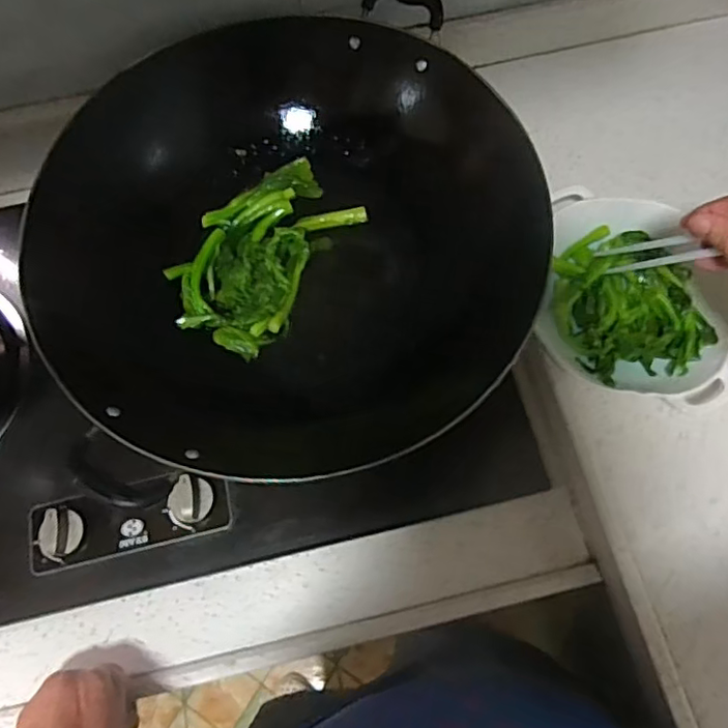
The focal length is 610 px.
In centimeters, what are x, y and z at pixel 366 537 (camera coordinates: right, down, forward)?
(0.2, 16.3, 59.0)

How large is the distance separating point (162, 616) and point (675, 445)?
48.7 centimetres

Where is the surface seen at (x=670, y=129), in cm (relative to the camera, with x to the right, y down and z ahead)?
(34.3, -26.2, 66.8)

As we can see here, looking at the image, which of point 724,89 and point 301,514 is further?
point 724,89

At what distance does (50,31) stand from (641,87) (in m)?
0.636

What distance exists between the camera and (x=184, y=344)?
53.8 cm

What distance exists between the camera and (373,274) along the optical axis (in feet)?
1.858

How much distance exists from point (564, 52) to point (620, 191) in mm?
197

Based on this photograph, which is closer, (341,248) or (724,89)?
(341,248)

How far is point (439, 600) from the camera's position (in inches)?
22.29

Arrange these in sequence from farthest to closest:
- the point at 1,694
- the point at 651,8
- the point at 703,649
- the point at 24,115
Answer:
1. the point at 651,8
2. the point at 24,115
3. the point at 1,694
4. the point at 703,649

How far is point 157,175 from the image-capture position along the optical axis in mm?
535

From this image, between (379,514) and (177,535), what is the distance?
0.623 feet

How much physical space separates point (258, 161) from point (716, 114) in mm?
513

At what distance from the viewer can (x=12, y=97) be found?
610mm

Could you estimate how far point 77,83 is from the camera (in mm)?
602

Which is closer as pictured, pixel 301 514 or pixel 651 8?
pixel 301 514

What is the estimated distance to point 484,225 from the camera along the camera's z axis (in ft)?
1.630

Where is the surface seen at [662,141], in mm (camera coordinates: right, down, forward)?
(331, -247, 662)

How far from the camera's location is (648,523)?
53.2 centimetres

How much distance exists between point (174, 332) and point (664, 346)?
0.441 metres

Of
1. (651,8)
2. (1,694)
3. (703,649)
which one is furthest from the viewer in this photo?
(651,8)

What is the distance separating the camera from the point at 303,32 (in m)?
0.548
